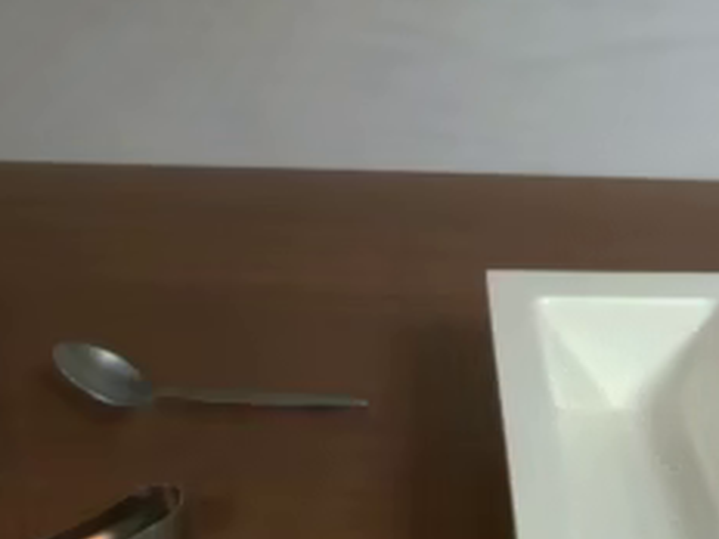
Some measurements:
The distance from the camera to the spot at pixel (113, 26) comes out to 61.1 cm.
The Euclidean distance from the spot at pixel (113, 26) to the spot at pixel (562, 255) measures 30.2 cm.
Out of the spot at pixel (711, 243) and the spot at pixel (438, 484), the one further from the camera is the spot at pixel (711, 243).
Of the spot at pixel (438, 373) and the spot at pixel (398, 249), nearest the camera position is the spot at pixel (438, 373).
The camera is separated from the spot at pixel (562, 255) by 52.9 cm.
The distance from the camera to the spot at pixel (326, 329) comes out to 47.0 cm.
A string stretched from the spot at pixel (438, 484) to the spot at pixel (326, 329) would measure 11.9 cm.
